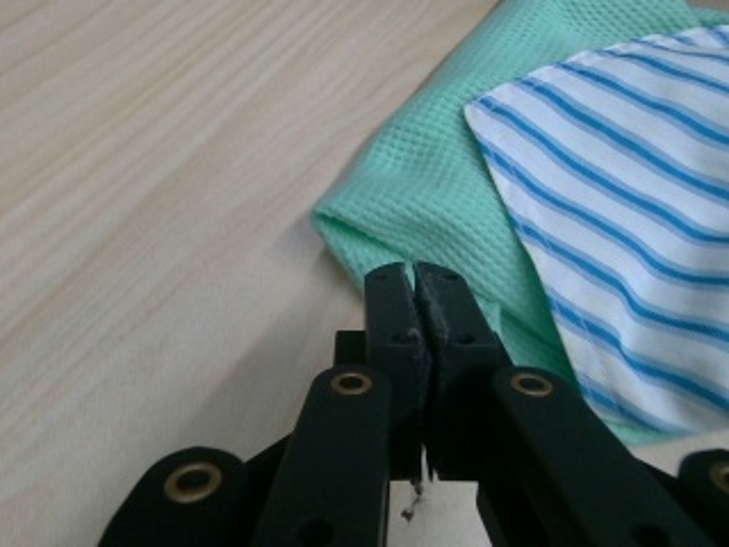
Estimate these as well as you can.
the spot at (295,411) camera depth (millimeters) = 126
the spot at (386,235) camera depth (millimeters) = 119
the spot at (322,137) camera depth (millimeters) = 157
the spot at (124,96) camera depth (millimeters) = 154
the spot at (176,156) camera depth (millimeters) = 149
